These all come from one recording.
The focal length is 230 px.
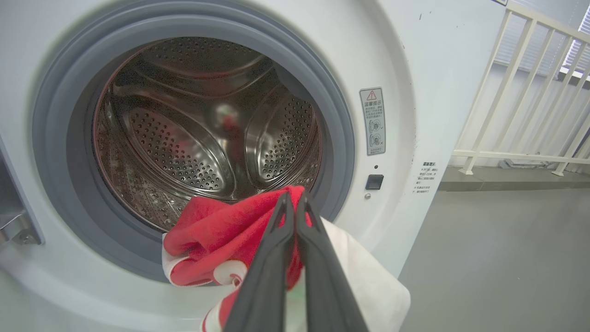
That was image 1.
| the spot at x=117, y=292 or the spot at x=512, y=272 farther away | the spot at x=512, y=272 |
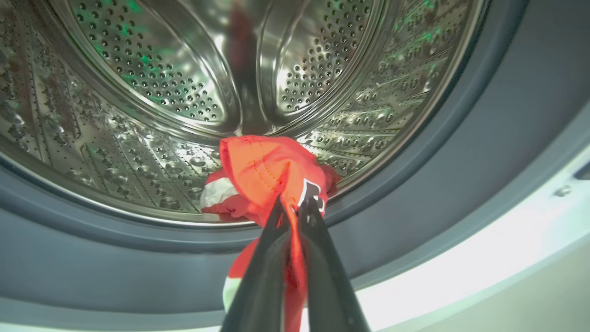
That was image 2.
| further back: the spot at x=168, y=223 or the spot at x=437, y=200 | the spot at x=168, y=223 |
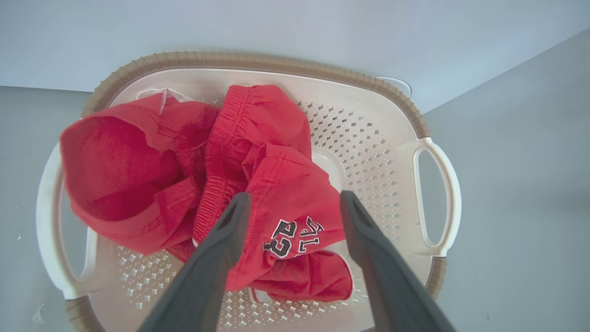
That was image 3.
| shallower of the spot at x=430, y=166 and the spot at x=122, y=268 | the spot at x=122, y=268 |
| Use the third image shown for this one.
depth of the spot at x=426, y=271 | 0.184 m |
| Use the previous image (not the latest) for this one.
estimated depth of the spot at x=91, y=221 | 0.184 m |
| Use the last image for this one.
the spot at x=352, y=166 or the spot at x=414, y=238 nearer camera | the spot at x=414, y=238 |
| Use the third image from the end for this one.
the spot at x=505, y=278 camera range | 0.746 m |
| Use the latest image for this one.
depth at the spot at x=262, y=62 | 0.196 m |
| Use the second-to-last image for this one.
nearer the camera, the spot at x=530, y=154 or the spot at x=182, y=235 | the spot at x=530, y=154 |
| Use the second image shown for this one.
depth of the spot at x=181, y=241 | 0.214 m |
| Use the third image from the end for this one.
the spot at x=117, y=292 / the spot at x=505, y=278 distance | 1.098 m |
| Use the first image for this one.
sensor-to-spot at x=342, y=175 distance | 0.282 m |
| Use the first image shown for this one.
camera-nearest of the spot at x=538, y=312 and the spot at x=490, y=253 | the spot at x=538, y=312 |
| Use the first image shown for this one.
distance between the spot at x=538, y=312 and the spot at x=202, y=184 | 1.064 m |
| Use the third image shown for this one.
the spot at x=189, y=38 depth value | 0.174 m |
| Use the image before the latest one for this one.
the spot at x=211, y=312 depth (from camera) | 0.173 m |
